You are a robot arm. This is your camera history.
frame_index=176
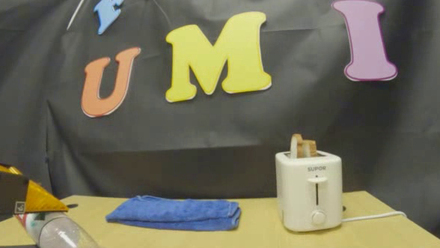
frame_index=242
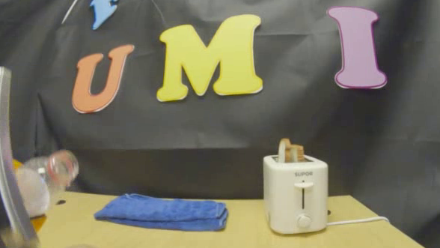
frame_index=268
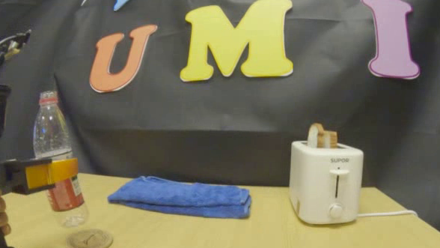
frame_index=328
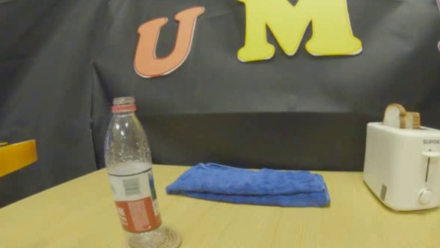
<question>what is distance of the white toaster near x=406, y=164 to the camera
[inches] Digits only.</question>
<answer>13.0</answer>
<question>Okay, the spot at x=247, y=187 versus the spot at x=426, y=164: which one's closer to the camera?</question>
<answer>spot at x=426, y=164</answer>
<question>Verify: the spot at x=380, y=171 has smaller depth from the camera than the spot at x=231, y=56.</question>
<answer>yes</answer>
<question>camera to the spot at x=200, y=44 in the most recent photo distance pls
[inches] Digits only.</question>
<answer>33.3</answer>
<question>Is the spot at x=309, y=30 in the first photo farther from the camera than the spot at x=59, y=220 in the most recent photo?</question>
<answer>yes</answer>
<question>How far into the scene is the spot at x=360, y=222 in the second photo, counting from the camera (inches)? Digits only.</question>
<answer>18.2</answer>
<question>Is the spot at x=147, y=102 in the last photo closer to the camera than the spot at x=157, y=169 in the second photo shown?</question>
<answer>no</answer>
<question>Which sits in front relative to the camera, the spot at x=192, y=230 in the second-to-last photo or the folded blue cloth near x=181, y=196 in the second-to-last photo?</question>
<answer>spot at x=192, y=230 in the second-to-last photo</answer>
